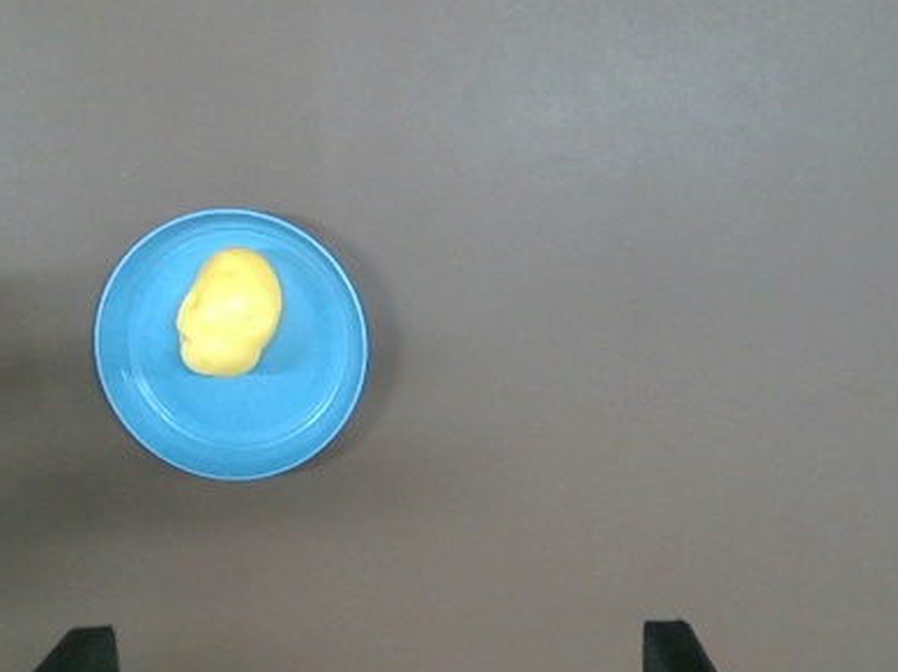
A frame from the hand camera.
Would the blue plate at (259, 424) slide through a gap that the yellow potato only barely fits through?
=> no
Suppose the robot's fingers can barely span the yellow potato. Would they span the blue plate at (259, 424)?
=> no
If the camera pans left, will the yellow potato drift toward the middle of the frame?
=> yes
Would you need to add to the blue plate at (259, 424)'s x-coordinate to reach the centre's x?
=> yes
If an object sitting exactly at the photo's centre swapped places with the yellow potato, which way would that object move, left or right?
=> left
